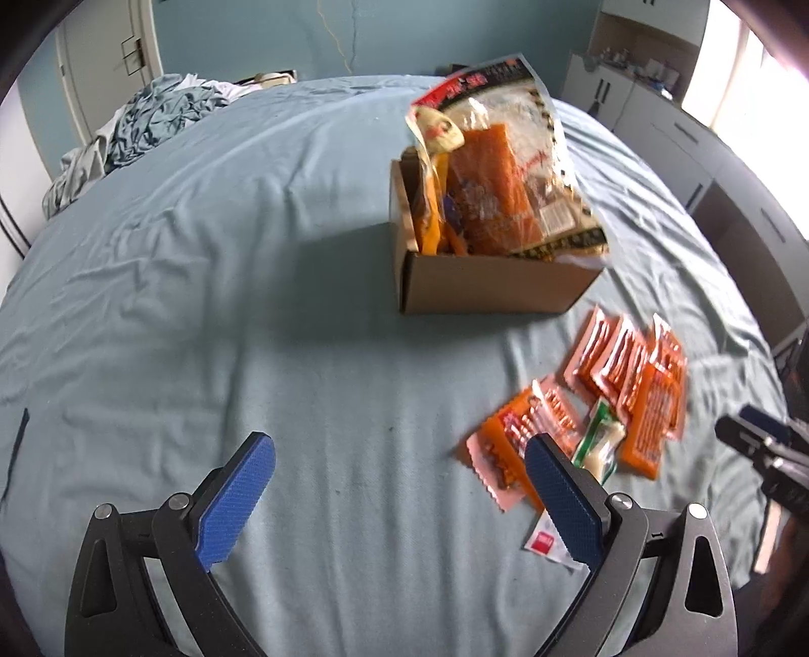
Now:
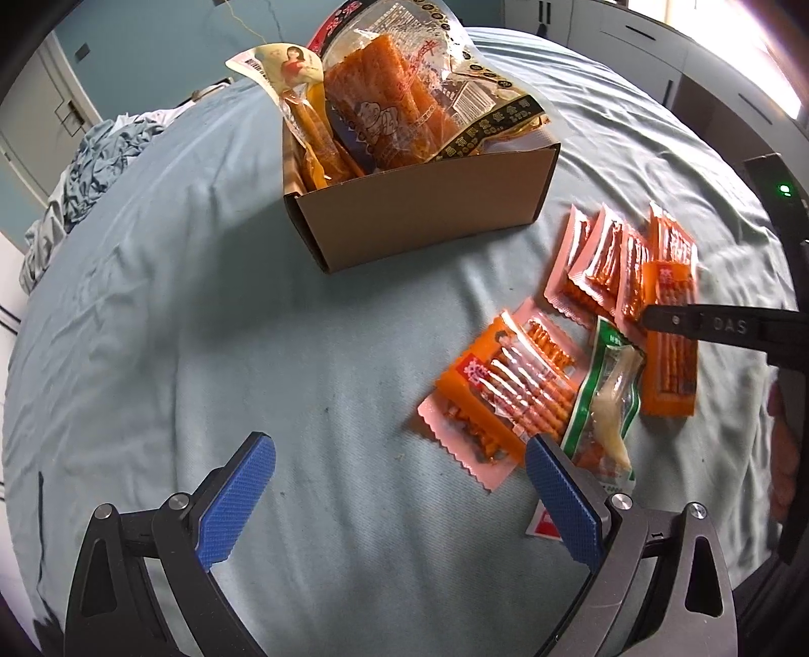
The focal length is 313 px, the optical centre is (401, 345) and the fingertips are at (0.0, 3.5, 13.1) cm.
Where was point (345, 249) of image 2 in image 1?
[426, 301]
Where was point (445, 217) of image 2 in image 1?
[508, 297]
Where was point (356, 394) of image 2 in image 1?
[416, 420]
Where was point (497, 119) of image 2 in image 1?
[574, 240]
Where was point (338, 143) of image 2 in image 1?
[444, 210]
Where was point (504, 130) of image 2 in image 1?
[576, 249]
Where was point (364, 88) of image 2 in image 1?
[474, 167]
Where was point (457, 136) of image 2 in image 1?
[542, 243]
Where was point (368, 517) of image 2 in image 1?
[411, 521]
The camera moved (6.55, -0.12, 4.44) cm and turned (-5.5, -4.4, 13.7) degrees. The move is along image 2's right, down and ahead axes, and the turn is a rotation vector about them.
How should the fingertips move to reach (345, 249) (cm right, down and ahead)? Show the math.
Match in image 1: (426, 301)
Lens distortion: small
With the camera's turn undone = (426, 301) rotated by (5.5, 4.4, -13.7) degrees = (436, 262)
Shift in x = 436 - 345 = 91 px
Pixels from centre = 436 - 401 = 35 px
Depth = (focal length × move right - pixels from centre × move ahead) / shift = (313 × 6.55 - 35 × 4.44) / 91 = (2050.15 - 155.4) / 91 = 1894.75 / 91 = 20.8 cm
Right of the camera ≈ -3.9 cm
Down from the camera ≈ -6.7 cm
Offset = (right, down, depth) - fingertips = (-3.9, -6.7, 20.8) - (0.0, 3.5, 13.1) = (-3.9, -10.2, 7.7) cm
Is that point where the fingertips would close? no
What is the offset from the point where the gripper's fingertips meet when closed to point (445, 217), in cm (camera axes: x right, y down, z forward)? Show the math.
Match in image 1: (508, 297)
Lens distortion: small
With the camera's turn undone = (508, 297) rotated by (5.5, 4.4, -13.7) degrees = (519, 236)
Shift in x = 519 - 445 = 74 px
Pixels from centre = 519 - 401 = 118 px
Depth = (focal length × move right - pixels from centre × move ahead) / shift = (313 × 6.55 - 118 × 4.44) / 74 = (2050.15 - 523.92) / 74 = 1526.23 / 74 = 20.6 cm
Right of the camera ≈ 3.2 cm
Down from the camera ≈ -9.1 cm
Offset = (right, down, depth) - fingertips = (3.2, -9.1, 20.6) - (0.0, 3.5, 13.1) = (3.2, -12.6, 7.5) cm
Is that point where the fingertips would close? no
